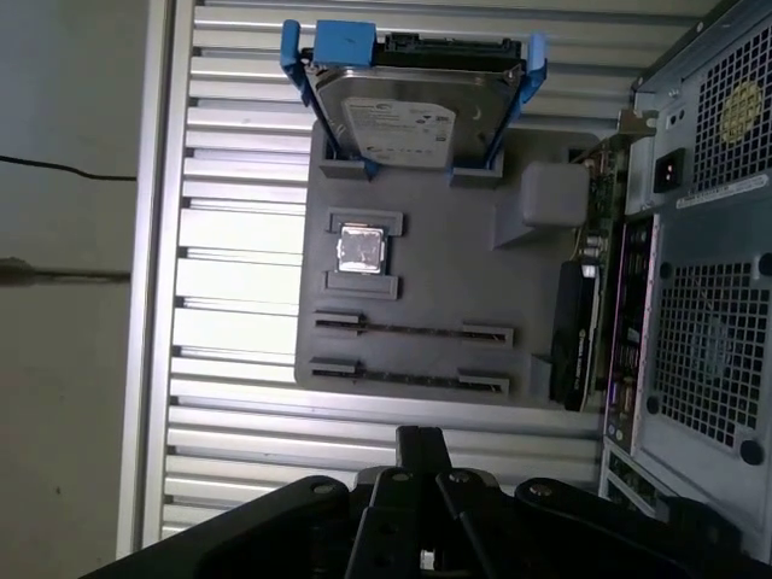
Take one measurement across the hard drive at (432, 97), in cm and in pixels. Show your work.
Physical size ≈ 11.1 cm
Opposite edges: (299, 89), (524, 104)
Size in pixels = √((524 − 299)² + (104 − 89)²) = 225 px
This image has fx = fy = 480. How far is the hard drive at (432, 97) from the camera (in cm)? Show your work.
Depth = focal length × physical size ÷ size in pixels = 480 × 11.1 ÷ 225 = 23.7 cm
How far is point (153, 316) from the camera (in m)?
0.38
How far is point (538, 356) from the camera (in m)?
0.35
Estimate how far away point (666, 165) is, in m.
0.32
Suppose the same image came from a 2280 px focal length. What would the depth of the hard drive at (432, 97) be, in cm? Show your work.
Depth = focal length × physical size ÷ size in pixels = 2280 × 11.1 ÷ 225 = 112.5 cm
